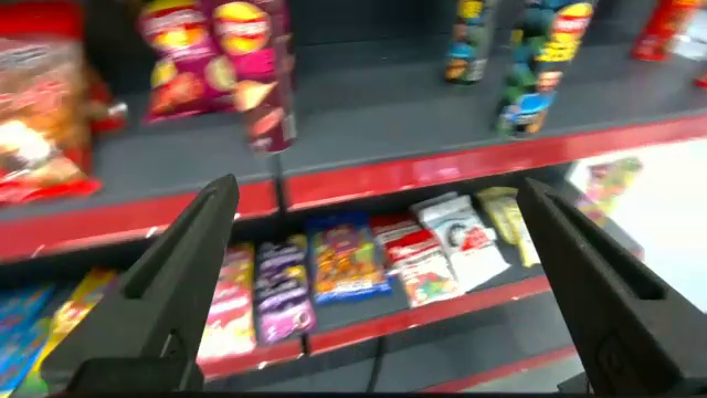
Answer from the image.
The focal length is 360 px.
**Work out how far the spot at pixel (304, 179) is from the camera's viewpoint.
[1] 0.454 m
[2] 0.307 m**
1

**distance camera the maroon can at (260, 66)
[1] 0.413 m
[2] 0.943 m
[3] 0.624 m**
1

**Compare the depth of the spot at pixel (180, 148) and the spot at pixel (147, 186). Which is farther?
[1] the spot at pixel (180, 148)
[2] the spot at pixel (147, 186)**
1

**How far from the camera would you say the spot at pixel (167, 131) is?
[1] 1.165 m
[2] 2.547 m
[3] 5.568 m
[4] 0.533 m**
4

